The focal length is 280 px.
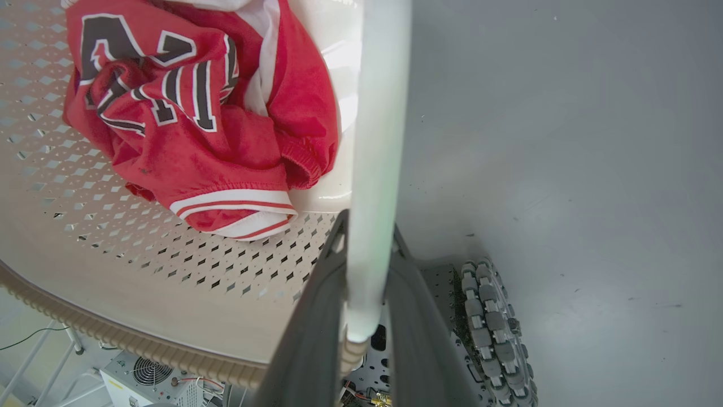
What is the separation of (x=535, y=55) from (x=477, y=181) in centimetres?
17.9

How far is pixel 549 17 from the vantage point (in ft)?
1.075

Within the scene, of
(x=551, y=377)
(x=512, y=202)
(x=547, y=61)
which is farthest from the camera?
(x=551, y=377)

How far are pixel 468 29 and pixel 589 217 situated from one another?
320 millimetres

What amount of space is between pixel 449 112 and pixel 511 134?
0.091m

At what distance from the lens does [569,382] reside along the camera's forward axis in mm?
514

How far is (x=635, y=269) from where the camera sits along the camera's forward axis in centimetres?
40.8

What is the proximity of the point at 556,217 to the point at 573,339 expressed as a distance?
24.3 centimetres

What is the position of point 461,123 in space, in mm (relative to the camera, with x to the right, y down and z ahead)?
(147, -112, 401)

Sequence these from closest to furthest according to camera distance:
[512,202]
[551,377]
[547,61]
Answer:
[547,61], [512,202], [551,377]

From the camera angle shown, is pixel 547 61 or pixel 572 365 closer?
pixel 547 61

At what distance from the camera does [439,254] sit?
0.489 m

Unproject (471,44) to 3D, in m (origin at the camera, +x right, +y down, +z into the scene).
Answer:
(0.147, -0.205, 0.362)

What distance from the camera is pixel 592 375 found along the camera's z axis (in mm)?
494

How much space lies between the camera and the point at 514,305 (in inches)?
19.10

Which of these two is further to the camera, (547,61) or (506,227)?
(506,227)

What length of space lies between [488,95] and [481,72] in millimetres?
32

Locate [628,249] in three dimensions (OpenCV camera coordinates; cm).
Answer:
(40.3, 7.3, 40.1)

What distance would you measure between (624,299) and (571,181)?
8.86 inches

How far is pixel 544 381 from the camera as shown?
52.6cm

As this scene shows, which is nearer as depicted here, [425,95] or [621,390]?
[425,95]

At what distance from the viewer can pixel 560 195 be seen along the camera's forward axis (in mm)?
401

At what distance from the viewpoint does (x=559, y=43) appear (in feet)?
1.100
